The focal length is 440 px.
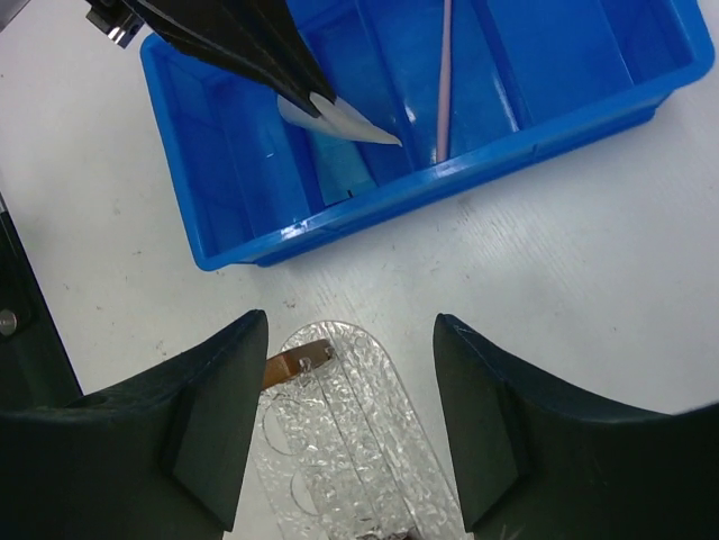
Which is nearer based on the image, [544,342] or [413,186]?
[413,186]

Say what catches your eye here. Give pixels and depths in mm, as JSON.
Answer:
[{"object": "bin", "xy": [393, 191], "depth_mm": 283}, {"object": "tray", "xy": [337, 450], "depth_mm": 381}]

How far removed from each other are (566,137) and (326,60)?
212 mm

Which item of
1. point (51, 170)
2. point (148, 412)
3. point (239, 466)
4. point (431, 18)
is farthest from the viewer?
point (51, 170)

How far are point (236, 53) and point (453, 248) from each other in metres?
0.230

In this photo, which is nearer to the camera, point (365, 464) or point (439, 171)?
point (439, 171)

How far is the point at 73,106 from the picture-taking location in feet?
1.606

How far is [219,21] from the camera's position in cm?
16.4

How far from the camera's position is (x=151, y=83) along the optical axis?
35.3 cm

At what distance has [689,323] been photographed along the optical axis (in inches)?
11.97

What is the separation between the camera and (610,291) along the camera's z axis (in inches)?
12.59

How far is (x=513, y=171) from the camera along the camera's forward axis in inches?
13.28

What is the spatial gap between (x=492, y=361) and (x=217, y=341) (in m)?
0.068

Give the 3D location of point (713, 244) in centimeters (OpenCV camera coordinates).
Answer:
(24.5, -1.6, 30.1)

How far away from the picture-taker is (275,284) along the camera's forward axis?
40.5cm

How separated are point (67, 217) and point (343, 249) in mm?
329

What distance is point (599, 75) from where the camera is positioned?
1.053 ft

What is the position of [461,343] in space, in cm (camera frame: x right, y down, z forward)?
(2.7, 2.0, 11.5)
